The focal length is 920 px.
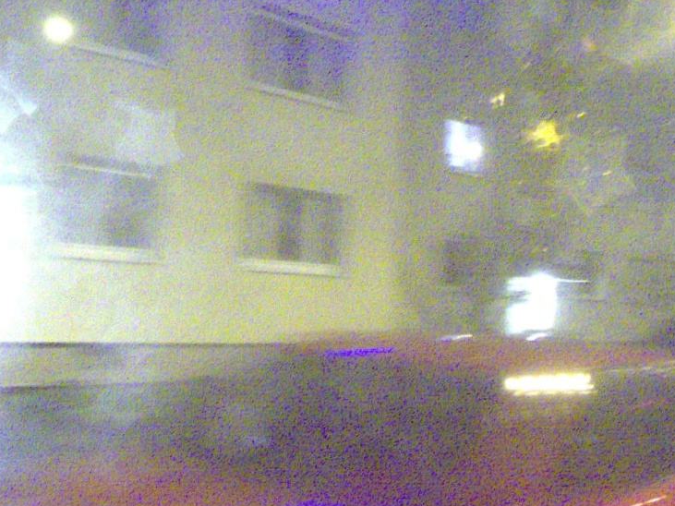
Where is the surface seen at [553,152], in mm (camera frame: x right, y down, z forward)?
(5661, -2567, 27665)

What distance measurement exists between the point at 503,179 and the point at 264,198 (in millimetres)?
11196

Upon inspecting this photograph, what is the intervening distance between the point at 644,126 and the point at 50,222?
23.2 m

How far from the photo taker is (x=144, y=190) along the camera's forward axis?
13.8 metres

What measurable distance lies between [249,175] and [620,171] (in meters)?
17.9

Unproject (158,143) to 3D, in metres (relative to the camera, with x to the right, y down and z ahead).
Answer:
(-2.60, -1.56, 13.34)

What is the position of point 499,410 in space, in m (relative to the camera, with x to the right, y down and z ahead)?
(0.52, 0.51, 3.23)

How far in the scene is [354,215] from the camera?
55.0 ft

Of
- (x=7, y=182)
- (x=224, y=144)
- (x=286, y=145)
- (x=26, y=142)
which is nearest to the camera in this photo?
(x=7, y=182)

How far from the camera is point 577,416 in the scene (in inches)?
133

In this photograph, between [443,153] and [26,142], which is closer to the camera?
[26,142]

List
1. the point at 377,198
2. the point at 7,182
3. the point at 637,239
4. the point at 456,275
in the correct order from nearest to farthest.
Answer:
1. the point at 7,182
2. the point at 377,198
3. the point at 456,275
4. the point at 637,239

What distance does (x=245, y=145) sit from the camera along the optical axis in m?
14.7

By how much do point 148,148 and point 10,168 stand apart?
234cm

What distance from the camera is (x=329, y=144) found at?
16227mm

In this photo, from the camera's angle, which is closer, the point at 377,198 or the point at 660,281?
the point at 377,198

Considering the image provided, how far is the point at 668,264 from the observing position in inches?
1286

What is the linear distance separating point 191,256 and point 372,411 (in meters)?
10.00

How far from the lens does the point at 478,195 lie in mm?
24359

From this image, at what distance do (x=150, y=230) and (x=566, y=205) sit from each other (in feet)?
54.7

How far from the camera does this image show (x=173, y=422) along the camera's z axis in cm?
356

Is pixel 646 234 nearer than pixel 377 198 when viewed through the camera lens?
No

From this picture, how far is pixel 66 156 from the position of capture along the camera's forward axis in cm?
1221
